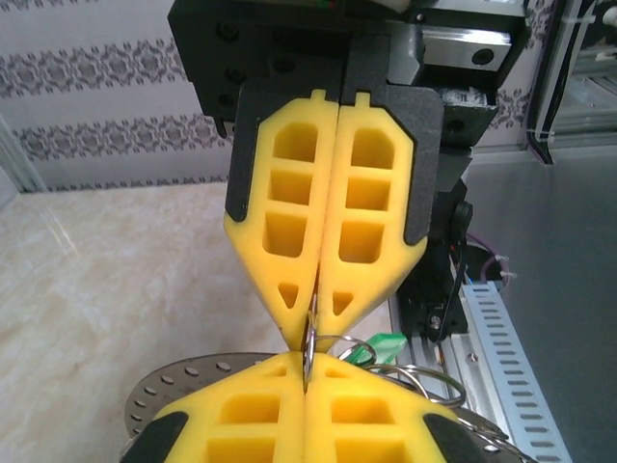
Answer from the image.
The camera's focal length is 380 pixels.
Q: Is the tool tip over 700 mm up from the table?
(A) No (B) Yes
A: A
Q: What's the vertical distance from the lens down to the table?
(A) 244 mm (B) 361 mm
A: B
